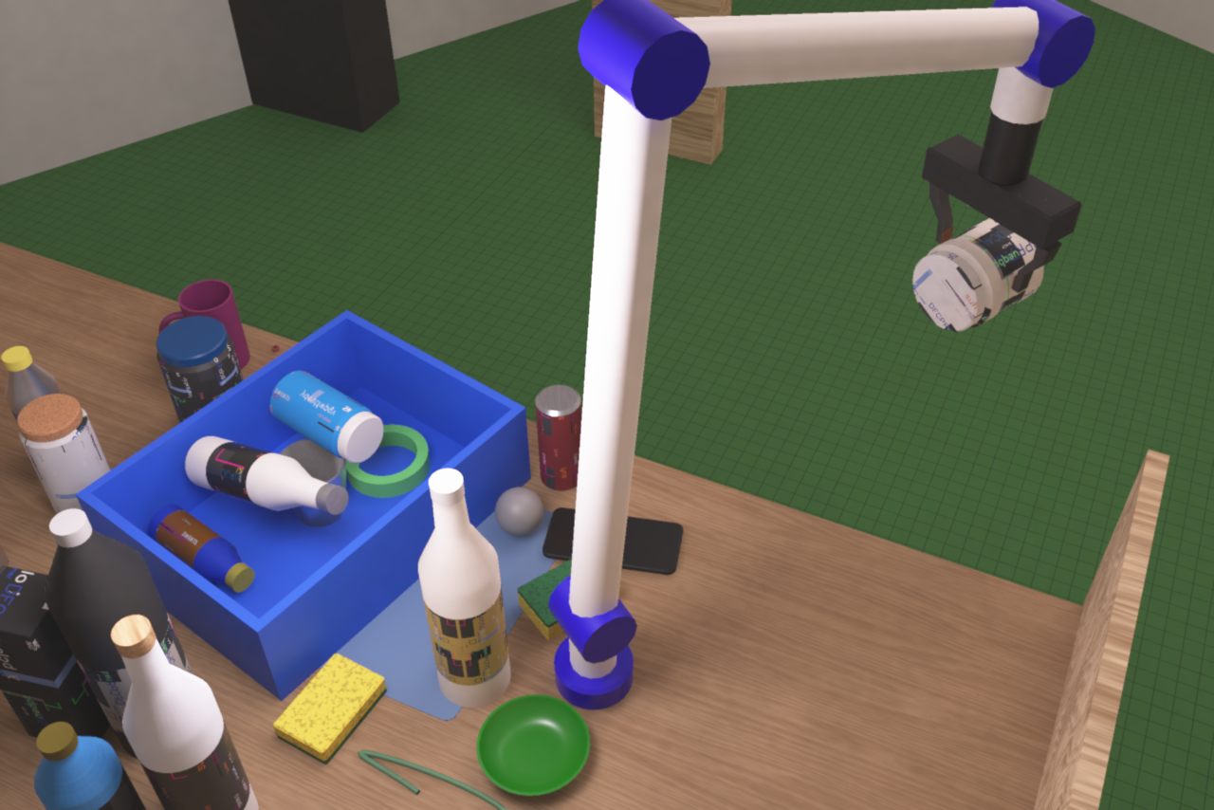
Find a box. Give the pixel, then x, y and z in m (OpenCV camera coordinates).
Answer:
[41, 661], at (-0.521, 0.236, 1.109)

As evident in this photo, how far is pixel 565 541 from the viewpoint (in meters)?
1.398

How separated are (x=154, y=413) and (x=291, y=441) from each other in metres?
0.201

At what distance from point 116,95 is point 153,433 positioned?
7.325 feet

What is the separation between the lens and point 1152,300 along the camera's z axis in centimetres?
293.9

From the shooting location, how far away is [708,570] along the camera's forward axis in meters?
1.376

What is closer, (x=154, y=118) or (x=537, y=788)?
(x=537, y=788)

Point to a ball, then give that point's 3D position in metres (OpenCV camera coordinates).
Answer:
(519, 511), at (-0.100, 0.122, 1.377)

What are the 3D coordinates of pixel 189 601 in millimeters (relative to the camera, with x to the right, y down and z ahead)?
(-438, 206, 1263)

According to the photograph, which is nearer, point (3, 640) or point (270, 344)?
point (3, 640)

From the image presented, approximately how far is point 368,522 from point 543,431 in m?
0.238

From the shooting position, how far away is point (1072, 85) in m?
3.715

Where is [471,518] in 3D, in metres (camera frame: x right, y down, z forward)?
(-0.158, 0.132, 1.408)

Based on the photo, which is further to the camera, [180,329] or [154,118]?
[154,118]

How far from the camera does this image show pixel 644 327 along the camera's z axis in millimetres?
950

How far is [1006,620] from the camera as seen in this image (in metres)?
1.321

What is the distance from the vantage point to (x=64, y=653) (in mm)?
1140

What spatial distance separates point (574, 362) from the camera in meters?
2.792

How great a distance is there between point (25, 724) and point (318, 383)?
0.466 metres
